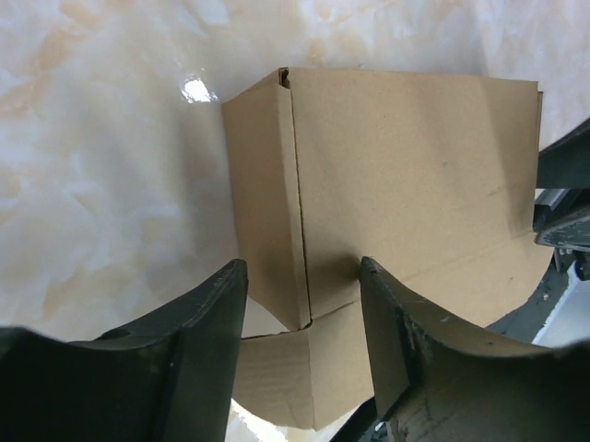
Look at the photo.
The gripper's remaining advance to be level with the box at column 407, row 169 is 3.7 cm.
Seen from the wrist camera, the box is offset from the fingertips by 4.5 cm right.
